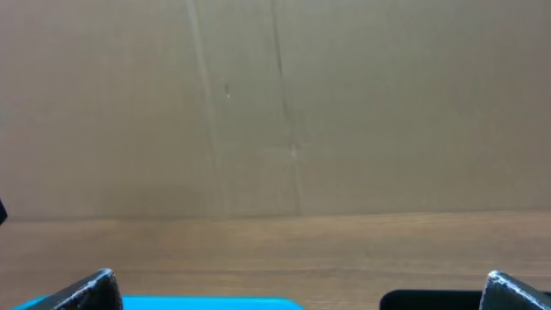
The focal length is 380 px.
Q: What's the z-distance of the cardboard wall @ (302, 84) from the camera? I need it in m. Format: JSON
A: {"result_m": 0.609}
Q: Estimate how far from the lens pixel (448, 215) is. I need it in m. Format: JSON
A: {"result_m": 0.598}
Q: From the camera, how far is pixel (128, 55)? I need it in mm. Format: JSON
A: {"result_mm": 677}
